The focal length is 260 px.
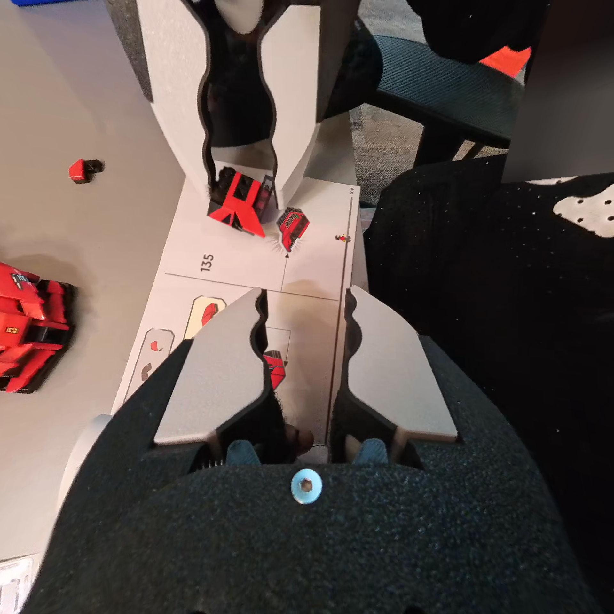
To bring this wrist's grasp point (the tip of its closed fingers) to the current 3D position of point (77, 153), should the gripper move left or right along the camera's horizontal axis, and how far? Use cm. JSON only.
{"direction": "left", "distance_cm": 16.3}

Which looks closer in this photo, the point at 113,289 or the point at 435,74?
the point at 113,289

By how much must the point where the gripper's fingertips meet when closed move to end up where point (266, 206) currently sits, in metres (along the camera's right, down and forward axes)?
(-0.027, -0.059, 0.029)

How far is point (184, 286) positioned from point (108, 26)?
0.242 meters

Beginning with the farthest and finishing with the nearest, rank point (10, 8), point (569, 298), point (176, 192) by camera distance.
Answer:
point (10, 8) → point (176, 192) → point (569, 298)

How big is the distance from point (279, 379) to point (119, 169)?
0.609 feet

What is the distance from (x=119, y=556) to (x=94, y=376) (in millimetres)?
141

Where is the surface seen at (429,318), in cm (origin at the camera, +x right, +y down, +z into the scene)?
(8.3, 0.7, 17.5)

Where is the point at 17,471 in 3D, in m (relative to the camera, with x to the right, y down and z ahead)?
(-0.151, 0.086, 0.134)

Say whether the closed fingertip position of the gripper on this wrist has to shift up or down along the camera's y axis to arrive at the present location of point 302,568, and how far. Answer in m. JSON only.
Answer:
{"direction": "down", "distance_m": 0.049}

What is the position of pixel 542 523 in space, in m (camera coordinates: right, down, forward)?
(0.044, 0.040, 0.048)

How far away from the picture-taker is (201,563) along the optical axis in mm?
41

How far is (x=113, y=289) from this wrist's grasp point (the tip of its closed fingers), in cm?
12.3

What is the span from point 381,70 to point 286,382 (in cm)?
26.0

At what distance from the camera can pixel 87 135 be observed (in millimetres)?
188

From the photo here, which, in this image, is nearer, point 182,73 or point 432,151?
point 182,73

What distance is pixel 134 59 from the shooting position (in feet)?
0.377

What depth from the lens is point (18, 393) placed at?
14.3cm

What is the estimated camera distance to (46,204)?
0.564ft

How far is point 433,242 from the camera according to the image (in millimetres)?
192

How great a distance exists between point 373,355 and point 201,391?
54mm

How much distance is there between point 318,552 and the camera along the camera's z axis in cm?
4.2

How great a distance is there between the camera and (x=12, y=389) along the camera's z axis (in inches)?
5.37

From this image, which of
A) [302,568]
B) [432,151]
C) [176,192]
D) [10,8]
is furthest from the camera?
[432,151]

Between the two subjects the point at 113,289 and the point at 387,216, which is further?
the point at 387,216

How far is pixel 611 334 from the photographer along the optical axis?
12.0 centimetres

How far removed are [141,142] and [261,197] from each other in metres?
0.108
